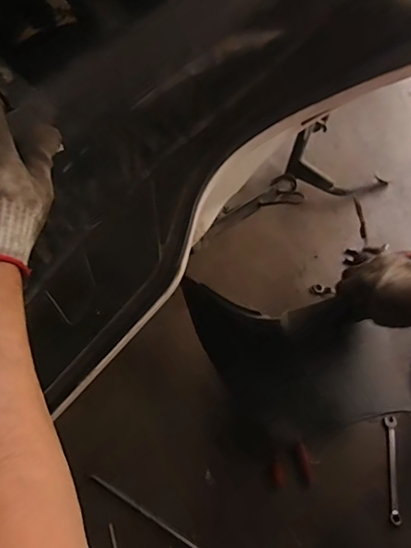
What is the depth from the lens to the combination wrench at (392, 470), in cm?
69.8
